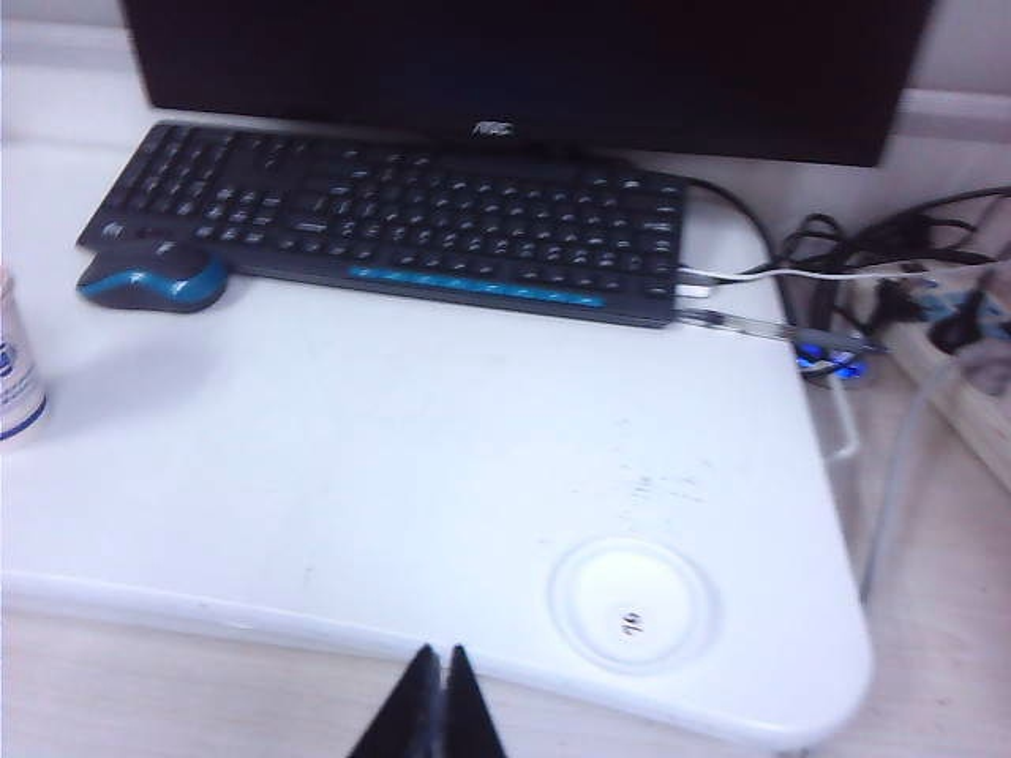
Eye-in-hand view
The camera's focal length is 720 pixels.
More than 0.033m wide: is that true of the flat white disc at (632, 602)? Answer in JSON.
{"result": true}
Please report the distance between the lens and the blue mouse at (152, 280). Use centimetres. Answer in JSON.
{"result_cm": 47.2}
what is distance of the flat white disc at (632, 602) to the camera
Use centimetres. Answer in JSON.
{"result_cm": 32.6}
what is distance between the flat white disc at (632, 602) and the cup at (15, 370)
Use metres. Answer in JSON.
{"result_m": 0.336}
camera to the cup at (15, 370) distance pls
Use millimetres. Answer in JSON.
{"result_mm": 378}
